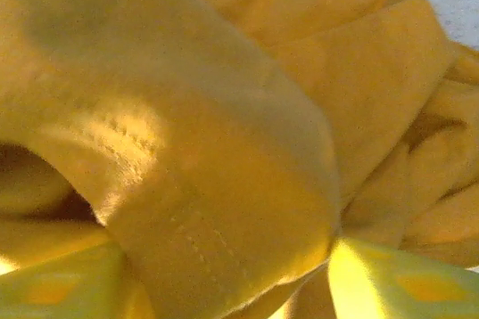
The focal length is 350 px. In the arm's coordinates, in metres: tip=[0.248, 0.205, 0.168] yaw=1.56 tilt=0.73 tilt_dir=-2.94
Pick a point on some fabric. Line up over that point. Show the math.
Fabric: pixel (378, 113)
Where the gripper would land: (233, 255)
Offset right in the image ≈ 0.066 m
Offset up in the image ≈ 0.067 m
Image right, in the arm's axes = (cos(yaw), sin(yaw)) = (cos(1.56), sin(1.56)) = (0.011, 1.000)
Image up, in the arm's axes = (-sin(yaw), cos(yaw)) = (-1.000, 0.011)
Move = offset right * image right + offset up * image up = 0.066 * (0.011, 1.000) + 0.067 * (-1.000, 0.011) = (-0.066, 0.067) m
Goal = tip + move = (0.248, 0.205) + (-0.066, 0.067) = (0.182, 0.272) m
Length of the move = sqrt((-0.066)^2 + 0.067^2) = 0.094 m
Lined up already (within 0.02 m)? 0.094 >= 0.02, so no
